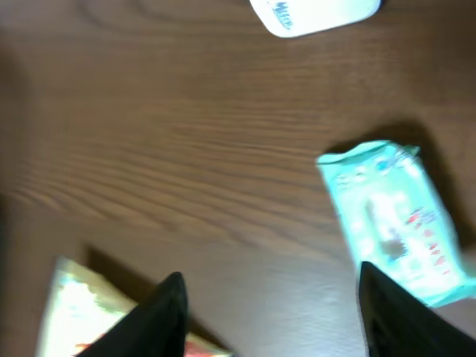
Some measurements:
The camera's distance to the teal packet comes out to 8.2 inches.
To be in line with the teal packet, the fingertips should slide 3.4 inches right.
